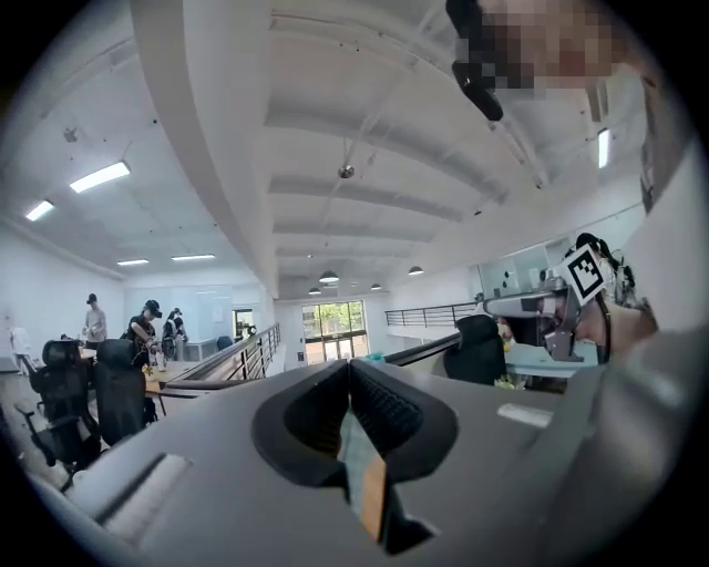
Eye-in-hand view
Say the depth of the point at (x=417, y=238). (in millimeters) Approximately 5648 mm
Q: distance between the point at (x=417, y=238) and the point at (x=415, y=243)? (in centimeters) Approximately 36.7 cm
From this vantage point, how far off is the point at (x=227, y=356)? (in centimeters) Approximately 123.7 cm
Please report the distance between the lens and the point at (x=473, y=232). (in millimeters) Approximately 4405 mm
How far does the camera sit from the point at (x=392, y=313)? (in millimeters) Approximately 7169 mm
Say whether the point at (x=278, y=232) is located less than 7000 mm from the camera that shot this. Yep
